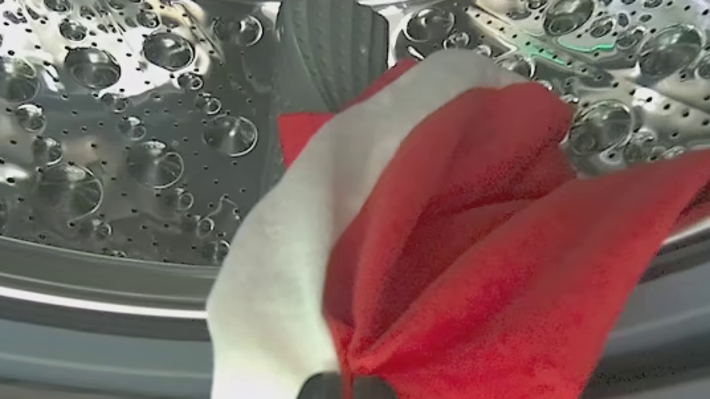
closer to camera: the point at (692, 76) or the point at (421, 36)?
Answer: The point at (692, 76)
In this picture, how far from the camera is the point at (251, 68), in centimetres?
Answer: Around 35.6 cm
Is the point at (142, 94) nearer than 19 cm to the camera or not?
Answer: Nope
